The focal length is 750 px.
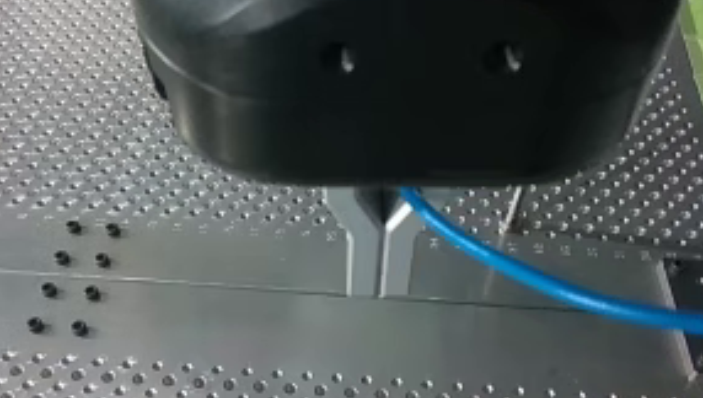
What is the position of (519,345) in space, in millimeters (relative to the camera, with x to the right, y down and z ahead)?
(116, 101, 515)

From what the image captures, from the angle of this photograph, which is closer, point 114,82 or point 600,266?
point 600,266

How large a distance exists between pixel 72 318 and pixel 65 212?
10.3cm

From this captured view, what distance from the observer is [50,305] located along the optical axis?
51.6 cm

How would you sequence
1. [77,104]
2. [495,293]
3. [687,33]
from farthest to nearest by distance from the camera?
[687,33] → [77,104] → [495,293]

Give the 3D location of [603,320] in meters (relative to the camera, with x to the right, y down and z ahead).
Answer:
(0.178, 0.086, 0.533)

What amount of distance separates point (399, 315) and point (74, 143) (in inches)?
12.46

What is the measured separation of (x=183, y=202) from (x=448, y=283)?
219 millimetres

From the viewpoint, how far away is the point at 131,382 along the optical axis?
0.479m

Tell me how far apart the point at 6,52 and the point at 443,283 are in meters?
0.474

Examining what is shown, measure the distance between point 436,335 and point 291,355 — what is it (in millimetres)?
102

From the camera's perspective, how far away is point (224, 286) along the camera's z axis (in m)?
0.537

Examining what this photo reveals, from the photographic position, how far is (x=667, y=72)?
739 millimetres

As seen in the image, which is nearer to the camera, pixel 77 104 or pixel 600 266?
pixel 600 266

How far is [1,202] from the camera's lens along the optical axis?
58.1cm

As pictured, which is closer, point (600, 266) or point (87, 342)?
point (87, 342)

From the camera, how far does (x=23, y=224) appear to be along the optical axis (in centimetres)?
56.7

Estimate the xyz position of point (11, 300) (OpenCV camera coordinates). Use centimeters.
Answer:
(-24.0, 7.2, 51.8)

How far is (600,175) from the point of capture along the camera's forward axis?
25.10 inches

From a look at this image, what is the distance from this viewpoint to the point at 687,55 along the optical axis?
760 mm

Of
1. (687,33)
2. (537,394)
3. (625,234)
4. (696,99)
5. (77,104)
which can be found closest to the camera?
(537,394)

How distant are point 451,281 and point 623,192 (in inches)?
7.00

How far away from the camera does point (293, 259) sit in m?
0.558
